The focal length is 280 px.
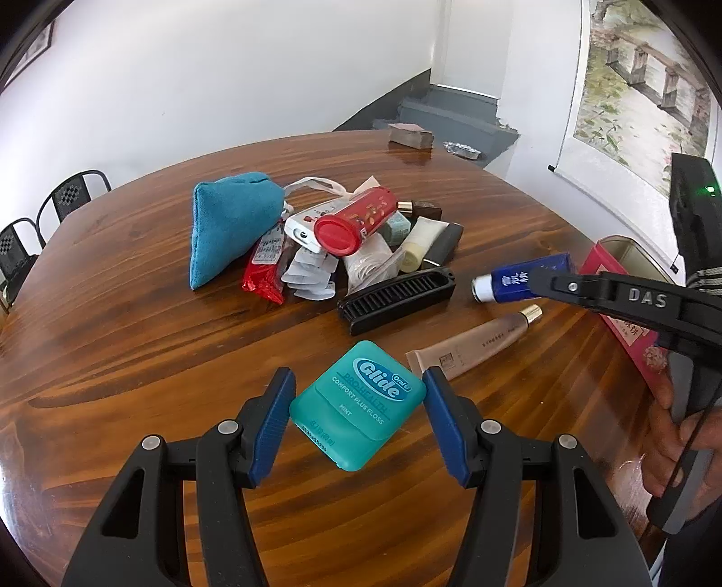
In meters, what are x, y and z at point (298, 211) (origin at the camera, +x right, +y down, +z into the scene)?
(-0.069, -0.110, 0.318)

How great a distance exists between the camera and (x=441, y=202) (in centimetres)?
35.9

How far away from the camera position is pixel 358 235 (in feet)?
0.581

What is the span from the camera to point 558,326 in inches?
8.20

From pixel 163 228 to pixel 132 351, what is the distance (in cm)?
20.4

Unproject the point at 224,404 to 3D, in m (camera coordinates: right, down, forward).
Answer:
(-0.082, 0.064, 0.152)

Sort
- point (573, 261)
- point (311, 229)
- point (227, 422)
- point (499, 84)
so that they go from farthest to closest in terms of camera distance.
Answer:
point (499, 84) → point (573, 261) → point (311, 229) → point (227, 422)

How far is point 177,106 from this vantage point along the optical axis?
3.577 feet

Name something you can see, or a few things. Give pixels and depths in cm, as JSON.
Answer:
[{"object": "blue tube", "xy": [519, 282], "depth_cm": 18.1}, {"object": "teal pouch", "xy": [230, 226], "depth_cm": 18.9}, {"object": "beige tube", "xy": [474, 346], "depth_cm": 18.0}, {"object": "black comb", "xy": [397, 298], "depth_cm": 20.1}, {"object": "wooden table", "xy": [136, 343], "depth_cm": 17.5}, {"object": "red can", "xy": [357, 221], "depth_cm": 18.0}]

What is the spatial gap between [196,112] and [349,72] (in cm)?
101.1

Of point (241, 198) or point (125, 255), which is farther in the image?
point (125, 255)

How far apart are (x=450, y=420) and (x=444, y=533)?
8.8 centimetres

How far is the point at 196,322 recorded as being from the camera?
19.5 cm

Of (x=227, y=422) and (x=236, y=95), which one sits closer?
(x=227, y=422)

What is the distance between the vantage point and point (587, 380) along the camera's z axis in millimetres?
167

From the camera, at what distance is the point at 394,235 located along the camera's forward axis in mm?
260

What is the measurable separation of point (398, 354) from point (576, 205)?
4.492 ft

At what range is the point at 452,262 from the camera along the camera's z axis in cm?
26.1
